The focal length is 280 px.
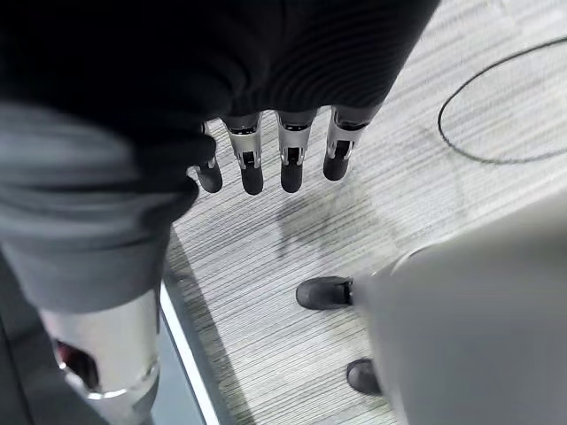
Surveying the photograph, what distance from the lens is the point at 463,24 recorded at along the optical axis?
61.7cm

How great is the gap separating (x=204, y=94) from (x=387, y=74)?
0.07m

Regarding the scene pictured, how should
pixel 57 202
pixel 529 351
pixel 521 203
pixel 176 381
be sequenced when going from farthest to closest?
1. pixel 521 203
2. pixel 176 381
3. pixel 529 351
4. pixel 57 202

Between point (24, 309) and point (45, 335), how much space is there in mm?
61

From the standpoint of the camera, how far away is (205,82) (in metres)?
0.06

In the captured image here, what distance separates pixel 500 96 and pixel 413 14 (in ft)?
2.44

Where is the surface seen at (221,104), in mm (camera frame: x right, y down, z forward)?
(-12, -31, 70)

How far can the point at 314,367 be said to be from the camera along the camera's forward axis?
0.59m

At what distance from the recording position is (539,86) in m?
0.60

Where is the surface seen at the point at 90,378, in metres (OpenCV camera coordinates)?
(-0.049, 0.040, 0.076)

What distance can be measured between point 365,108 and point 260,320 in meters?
0.55

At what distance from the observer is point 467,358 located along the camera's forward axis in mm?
185

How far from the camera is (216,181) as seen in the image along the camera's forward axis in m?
0.23

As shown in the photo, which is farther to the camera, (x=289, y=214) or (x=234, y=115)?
(x=289, y=214)

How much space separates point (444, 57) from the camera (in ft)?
2.02

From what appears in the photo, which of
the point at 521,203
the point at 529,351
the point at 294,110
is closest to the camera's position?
the point at 294,110

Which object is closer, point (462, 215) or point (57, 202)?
point (57, 202)

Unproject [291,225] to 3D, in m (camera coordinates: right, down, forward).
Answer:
(0.046, -0.008, 0.611)

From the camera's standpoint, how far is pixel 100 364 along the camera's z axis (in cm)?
7.4

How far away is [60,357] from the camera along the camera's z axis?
0.239 ft

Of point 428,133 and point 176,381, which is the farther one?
point 428,133

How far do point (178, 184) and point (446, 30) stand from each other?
817mm

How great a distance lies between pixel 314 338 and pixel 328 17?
0.60 meters
